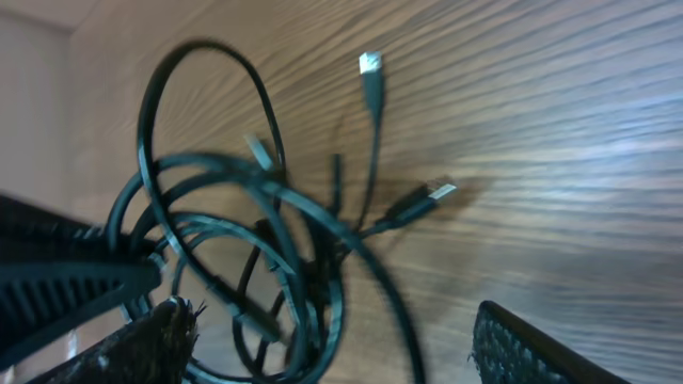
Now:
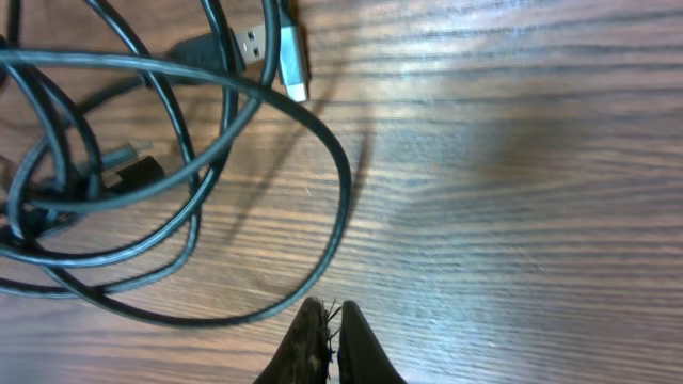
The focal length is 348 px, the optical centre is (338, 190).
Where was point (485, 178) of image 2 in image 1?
[621, 292]
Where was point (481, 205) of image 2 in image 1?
[619, 312]
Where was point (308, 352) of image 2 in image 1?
on the gripper
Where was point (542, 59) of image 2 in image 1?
[663, 211]
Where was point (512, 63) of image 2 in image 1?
[638, 212]
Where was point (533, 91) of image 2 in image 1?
[657, 232]
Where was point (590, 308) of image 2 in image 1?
out of view
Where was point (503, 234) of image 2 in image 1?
[642, 339]
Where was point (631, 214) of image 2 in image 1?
out of view
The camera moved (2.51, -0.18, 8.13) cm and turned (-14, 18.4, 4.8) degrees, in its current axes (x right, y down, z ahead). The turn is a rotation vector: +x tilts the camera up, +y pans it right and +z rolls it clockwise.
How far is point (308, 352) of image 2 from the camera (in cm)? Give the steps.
Same point in image 1: it moves with the camera, so can't triangulate
Estimated depth ≈ 6.6 cm
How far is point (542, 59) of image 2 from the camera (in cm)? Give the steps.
Same point in image 1: (663, 211)
Lens distortion: small
Corrected for the turn = (663, 211) rotated by (14, -18.4, -4.8) degrees = (499, 110)
Parallax in y = 110 − 59 = 51 px
Pixels from centre = 110 − 190 = -80 px
Depth = (focal length × move down − pixels from centre × move ahead) / parallax = (348 × (-0.18) − (-80) × 8.13) / 51 = (-62.64 − (-650.4)) / 51 = 587.76 / 51 = 11.5 cm
